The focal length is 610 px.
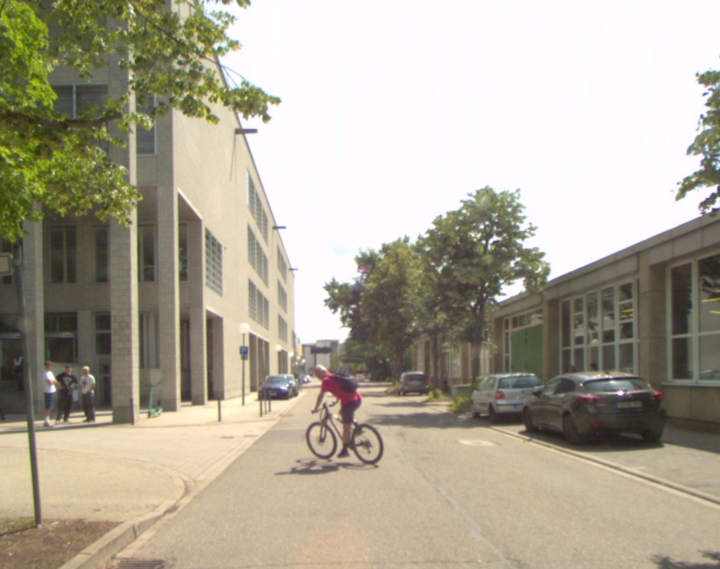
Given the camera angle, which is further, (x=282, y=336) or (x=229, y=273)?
(x=282, y=336)

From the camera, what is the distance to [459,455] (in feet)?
39.5

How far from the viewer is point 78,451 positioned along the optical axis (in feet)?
39.6

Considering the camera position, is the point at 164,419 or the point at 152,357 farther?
the point at 152,357

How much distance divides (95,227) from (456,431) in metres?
13.1

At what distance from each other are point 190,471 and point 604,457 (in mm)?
7767

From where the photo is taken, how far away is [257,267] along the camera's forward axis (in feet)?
168

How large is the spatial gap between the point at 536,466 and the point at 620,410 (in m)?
2.25

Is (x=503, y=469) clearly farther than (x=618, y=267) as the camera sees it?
No

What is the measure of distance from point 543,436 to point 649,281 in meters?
5.12

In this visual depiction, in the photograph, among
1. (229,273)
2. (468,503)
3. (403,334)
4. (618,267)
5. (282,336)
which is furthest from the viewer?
(282,336)

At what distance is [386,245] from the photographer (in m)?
80.1

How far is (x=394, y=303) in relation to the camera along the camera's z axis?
45278 mm

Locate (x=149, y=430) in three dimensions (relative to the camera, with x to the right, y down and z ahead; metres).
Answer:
(-6.21, 4.24, 17.03)

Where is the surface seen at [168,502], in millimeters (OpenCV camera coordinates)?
(-2525, 2829, 7481)

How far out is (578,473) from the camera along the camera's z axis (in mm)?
9905

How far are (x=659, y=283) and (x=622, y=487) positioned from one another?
9292 millimetres

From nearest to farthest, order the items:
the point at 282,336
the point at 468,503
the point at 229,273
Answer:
the point at 468,503 < the point at 229,273 < the point at 282,336

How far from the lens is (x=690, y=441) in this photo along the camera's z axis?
539 inches

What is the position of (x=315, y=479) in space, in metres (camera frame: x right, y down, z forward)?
(-0.71, 3.03, 9.12)

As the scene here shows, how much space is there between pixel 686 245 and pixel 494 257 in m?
7.90

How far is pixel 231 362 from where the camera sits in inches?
1419

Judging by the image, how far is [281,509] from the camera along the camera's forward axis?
23.7 ft
